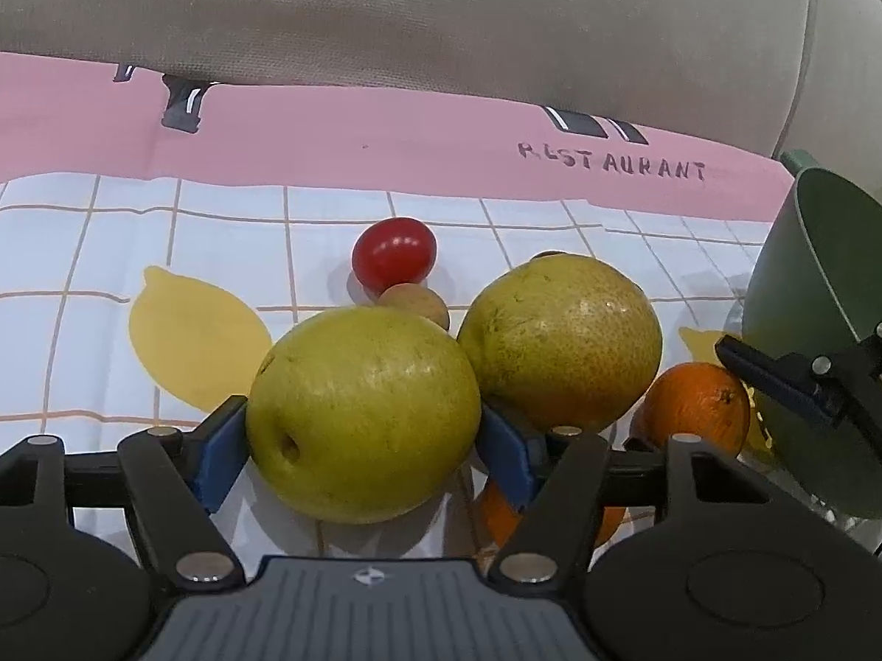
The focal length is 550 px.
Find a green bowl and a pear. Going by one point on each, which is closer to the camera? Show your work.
Green bowl: pixel (838, 267), depth ~ 25.0 cm
Pear: pixel (363, 407), depth ~ 11.2 cm
Compare the depths: 11.2 < 25.0
Closer: pear
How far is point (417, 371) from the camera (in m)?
0.12
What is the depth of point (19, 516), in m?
0.06
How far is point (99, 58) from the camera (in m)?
0.32
